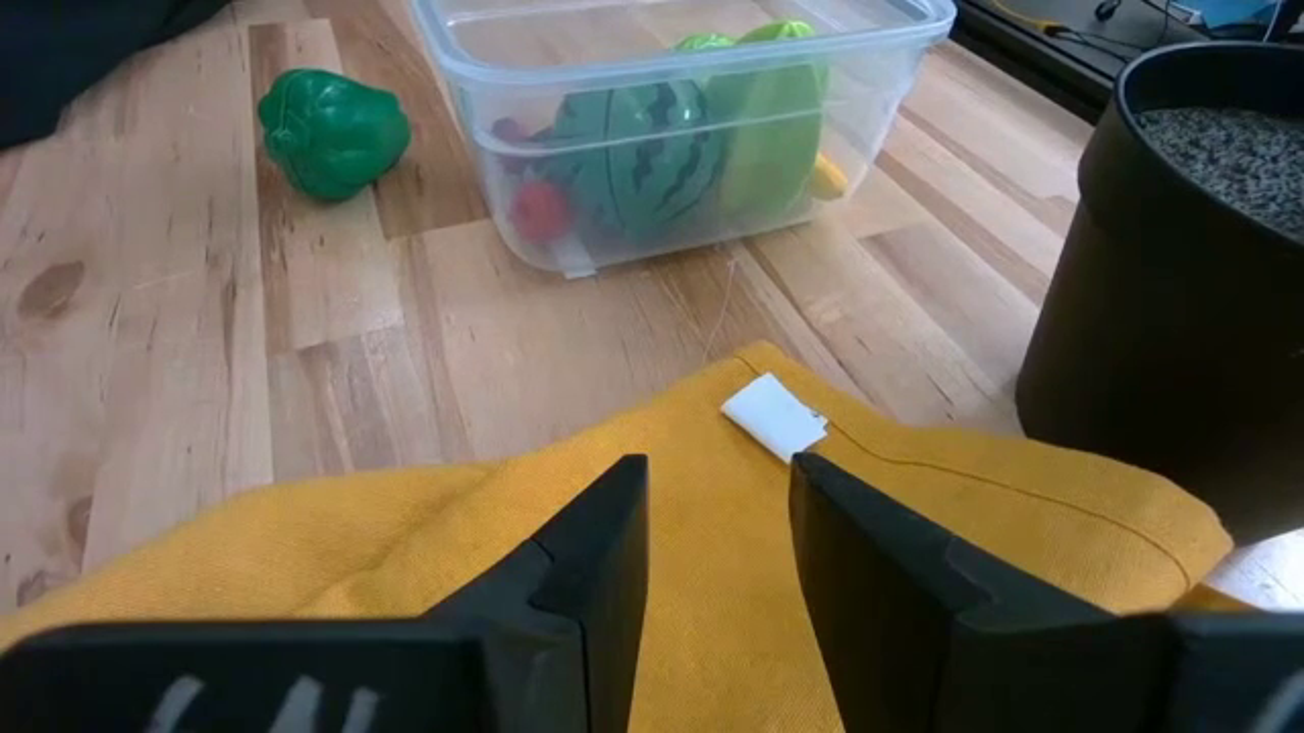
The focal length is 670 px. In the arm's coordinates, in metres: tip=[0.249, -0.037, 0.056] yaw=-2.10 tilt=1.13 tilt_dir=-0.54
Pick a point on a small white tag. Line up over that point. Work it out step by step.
Small white tag: pixel (785, 426)
Spot straight below the gripper: (695, 644)
Error right in the image ≈ 0.026 m
Error up in the image ≈ 0.056 m
Image right, in the arm's axes = (cos(yaw), sin(yaw)) = (cos(-2.10), sin(-2.10)) = (-0.505, -0.863)
Image up, in the arm's axes = (-sin(yaw), cos(yaw)) = (0.863, -0.505)
Move = error right × image right + error up × image up = 0.026 × (-0.505, -0.863) + 0.056 × (0.863, -0.505) = (0.035, -0.051) m
Target = tip + move = (0.249, -0.037) + (0.035, -0.051) = (0.284, -0.088) m
Length of the move = √(0.035² + (-0.051)²) = 0.062 m
Lined up to begin with (within 0.02 m)? 0.062 ≥ 0.02, so no
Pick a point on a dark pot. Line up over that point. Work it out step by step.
Dark pot: pixel (1162, 379)
Spot straight below the gripper: (695, 644)
Error right in the image ≈ 0.107 m
Error up in the image ≈ 0.044 m
Image right, in the arm's axes = (cos(yaw), sin(yaw)) = (cos(-2.10), sin(-2.10)) = (-0.505, -0.863)
Image up, in the arm's axes = (-sin(yaw), cos(yaw)) = (0.863, -0.505)
Move = error right × image right + error up × image up = 0.107 × (-0.505, -0.863) + 0.044 × (0.863, -0.505) = (-0.016, -0.115) m
Target = tip + move = (0.249, -0.037) + (-0.016, -0.115) = (0.233, -0.152) m
Length of the move = √((-0.016)² + (-0.115)²) = 0.116 m
Lined up to begin with (within 0.02 m)? 0.116 ≥ 0.02, so no
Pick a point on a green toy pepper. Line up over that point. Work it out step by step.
Green toy pepper: pixel (337, 133)
Spot straight below the gripper: (695, 644)
Error right in the image ≈ -0.130 m
Error up in the image ≈ 0.172 m
Image right, in the arm's axes = (cos(yaw), sin(yaw)) = (cos(-2.10), sin(-2.10)) = (-0.505, -0.863)
Image up, in the arm's axes = (-sin(yaw), cos(yaw)) = (0.863, -0.505)
Move = error right × image right + error up × image up = -0.130 × (-0.505, -0.863) + 0.172 × (0.863, -0.505) = (0.214, 0.025) m
Target = tip + move = (0.249, -0.037) + (0.214, 0.025) = (0.463, -0.012) m
Length of the move = √(0.214² + 0.025²) = 0.215 m
Lined up to begin with (within 0.02 m)? 0.215 ≥ 0.02, so no
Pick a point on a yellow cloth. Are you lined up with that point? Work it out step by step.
Yellow cloth: pixel (355, 546)
Spot straight below the gripper: (695, 644)
Error right in the image ≈ -0.078 m
Error up in the image ≈ 0.013 m
Image right, in the arm's axes = (cos(yaw), sin(yaw)) = (cos(-2.10), sin(-2.10)) = (-0.505, -0.863)
Image up, in the arm's axes = (-sin(yaw), cos(yaw)) = (0.863, -0.505)
Move = error right × image right + error up × image up = -0.078 × (-0.505, -0.863) + 0.013 × (0.863, -0.505) = (0.051, 0.061) m
Target = tip + move = (0.249, -0.037) + (0.051, 0.061) = (0.300, 0.024) m
Length of the move = √(0.051² + 0.061²) = 0.080 m
Lined up (within 0.02 m)? 0.080 ≥ 0.02, so no
